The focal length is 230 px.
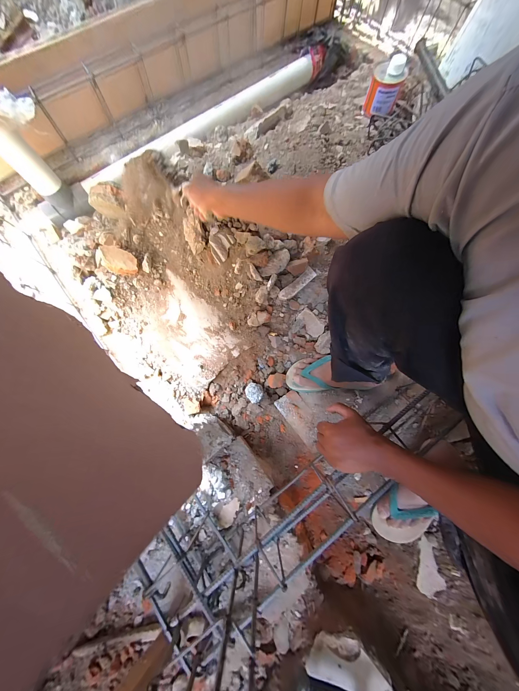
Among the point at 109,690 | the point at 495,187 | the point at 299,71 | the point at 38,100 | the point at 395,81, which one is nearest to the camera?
the point at 495,187

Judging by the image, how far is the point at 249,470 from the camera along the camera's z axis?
656mm

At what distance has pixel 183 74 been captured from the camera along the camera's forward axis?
97.4cm

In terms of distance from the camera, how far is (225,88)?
3.367 ft

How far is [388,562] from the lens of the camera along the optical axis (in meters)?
0.631

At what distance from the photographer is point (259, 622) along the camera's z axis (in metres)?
0.501

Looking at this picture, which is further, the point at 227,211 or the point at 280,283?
the point at 280,283

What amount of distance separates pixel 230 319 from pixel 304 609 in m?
0.792

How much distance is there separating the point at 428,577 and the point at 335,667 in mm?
288

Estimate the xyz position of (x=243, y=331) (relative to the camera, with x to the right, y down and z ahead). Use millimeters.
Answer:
(-51, -45, 717)

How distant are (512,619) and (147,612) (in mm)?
752

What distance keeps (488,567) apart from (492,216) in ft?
1.545

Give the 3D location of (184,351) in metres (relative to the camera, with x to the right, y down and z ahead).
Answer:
(-0.233, 0.018, 0.707)

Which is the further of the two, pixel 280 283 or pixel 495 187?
pixel 280 283

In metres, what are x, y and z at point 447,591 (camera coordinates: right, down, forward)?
(0.442, 0.580, 0.534)

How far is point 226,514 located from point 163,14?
165.5 centimetres

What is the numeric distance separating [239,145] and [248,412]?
0.835m

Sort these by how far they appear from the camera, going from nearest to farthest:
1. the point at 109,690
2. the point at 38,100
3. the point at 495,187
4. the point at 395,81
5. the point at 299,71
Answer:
the point at 495,187, the point at 109,690, the point at 395,81, the point at 38,100, the point at 299,71

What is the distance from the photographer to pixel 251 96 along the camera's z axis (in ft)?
3.259

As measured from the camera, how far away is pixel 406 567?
588 millimetres

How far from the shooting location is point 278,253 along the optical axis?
67.1 cm

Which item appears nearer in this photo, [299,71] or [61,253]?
[61,253]

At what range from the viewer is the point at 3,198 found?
0.879m
